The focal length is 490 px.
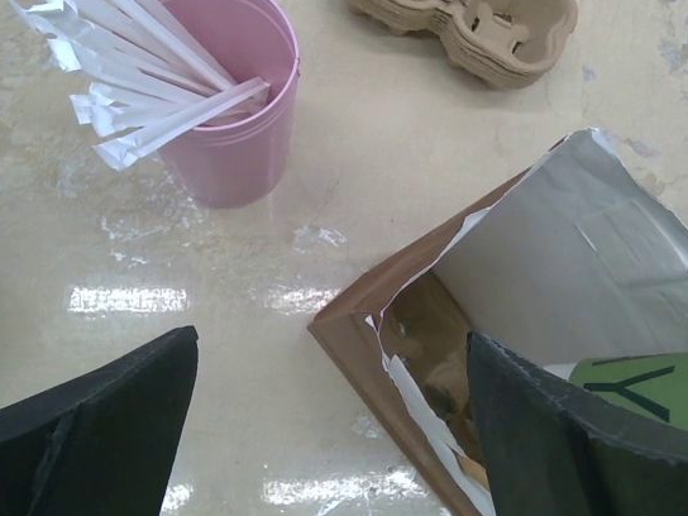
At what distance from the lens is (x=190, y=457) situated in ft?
1.276

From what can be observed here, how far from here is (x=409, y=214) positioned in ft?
1.481

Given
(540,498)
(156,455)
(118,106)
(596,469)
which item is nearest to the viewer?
(596,469)

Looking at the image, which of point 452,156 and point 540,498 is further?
point 452,156

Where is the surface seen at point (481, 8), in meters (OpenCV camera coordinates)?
(0.130, -0.236, 0.460)

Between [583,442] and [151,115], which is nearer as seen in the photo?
[583,442]

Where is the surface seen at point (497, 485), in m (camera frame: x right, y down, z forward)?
(0.037, 0.054, 0.115)

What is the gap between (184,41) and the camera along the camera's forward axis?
1.050 feet

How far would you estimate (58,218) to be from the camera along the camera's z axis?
405 millimetres

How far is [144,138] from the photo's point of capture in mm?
236

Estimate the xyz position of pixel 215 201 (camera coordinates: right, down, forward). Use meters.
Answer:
(-0.106, -0.047, 0.411)

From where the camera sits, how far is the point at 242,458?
39.4 cm

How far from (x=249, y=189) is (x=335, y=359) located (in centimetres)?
15.5

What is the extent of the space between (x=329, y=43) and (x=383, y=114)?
8.6 centimetres

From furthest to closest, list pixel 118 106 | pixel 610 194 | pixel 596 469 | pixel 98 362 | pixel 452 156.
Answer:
1. pixel 452 156
2. pixel 98 362
3. pixel 118 106
4. pixel 610 194
5. pixel 596 469

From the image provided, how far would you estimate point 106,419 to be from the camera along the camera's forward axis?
9.4cm

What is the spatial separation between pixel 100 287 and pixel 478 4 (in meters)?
0.418

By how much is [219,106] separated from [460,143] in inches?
9.76

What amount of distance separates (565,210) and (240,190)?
0.823ft

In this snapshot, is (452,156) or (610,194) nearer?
(610,194)

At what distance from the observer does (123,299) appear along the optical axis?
1.319 ft

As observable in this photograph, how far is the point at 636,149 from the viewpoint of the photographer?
502 millimetres

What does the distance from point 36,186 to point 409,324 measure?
0.327 meters
